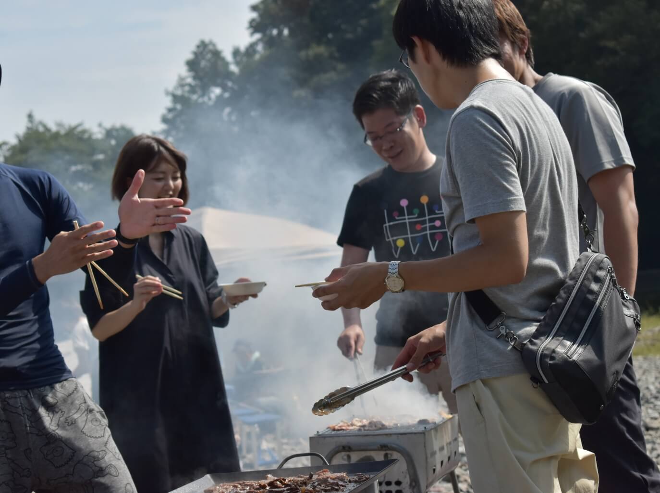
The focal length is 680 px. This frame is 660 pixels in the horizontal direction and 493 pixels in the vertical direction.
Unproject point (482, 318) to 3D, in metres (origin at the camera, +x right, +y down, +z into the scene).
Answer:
(0.37, 0.18, 1.66)

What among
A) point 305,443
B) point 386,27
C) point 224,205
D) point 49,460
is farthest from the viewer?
point 224,205

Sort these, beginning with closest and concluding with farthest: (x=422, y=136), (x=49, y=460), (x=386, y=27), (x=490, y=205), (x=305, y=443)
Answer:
(x=490, y=205), (x=49, y=460), (x=422, y=136), (x=305, y=443), (x=386, y=27)

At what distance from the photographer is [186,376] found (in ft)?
10.5

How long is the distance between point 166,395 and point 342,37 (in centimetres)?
2987

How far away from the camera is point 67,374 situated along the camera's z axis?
244cm

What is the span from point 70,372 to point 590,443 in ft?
6.04

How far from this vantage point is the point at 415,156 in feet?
11.9

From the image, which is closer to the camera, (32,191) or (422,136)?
(32,191)

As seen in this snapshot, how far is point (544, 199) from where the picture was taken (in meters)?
1.66

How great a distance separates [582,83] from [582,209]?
49 centimetres

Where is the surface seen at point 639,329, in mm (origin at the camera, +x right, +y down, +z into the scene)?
(834, 223, 1838)

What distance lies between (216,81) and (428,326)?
54.6m

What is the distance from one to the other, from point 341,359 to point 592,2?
1471 cm

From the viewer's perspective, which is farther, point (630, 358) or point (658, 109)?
point (658, 109)

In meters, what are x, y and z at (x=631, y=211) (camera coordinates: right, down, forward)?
(0.98, -0.11, 2.22)

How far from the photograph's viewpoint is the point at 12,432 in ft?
7.30

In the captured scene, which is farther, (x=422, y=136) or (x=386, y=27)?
(x=386, y=27)

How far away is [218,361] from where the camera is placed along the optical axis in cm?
336

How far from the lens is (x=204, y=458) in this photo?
3176 millimetres

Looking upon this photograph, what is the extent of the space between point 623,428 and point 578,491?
0.54 m

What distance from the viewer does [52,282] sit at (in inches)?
536

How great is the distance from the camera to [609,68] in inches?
707
